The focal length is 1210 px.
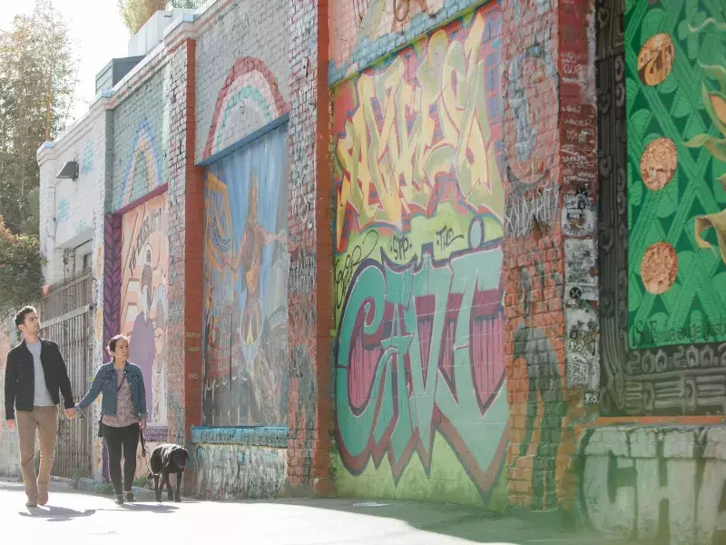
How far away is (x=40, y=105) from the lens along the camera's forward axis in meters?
30.1

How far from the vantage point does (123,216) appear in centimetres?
1969

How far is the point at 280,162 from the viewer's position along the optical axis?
13494 mm

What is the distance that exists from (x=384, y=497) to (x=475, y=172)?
3.09m

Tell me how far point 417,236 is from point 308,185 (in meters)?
2.05

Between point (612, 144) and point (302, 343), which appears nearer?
point (612, 144)

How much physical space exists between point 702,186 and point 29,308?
7.24 metres

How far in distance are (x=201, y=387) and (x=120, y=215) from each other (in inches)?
202

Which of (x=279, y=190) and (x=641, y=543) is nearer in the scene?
(x=641, y=543)

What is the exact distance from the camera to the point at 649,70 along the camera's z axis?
308 inches

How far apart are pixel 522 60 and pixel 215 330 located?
7779 millimetres

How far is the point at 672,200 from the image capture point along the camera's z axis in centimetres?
755

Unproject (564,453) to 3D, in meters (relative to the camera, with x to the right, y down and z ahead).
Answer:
(1.32, 1.19, 7.96)

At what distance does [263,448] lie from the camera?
13.2m

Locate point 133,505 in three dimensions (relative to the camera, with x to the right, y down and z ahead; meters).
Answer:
(-2.33, 2.36, 12.30)

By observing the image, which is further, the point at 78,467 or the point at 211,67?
the point at 78,467

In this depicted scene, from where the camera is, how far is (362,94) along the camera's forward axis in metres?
11.6

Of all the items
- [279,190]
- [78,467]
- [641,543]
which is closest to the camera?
[641,543]

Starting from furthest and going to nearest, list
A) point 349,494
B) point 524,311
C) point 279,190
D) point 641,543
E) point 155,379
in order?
point 155,379
point 279,190
point 349,494
point 524,311
point 641,543

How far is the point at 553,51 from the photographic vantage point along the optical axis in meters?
8.28

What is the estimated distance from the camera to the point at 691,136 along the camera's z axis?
7428 mm

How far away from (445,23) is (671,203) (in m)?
3.21

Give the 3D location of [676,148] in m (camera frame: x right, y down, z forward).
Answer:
(1.95, -0.77, 7.54)
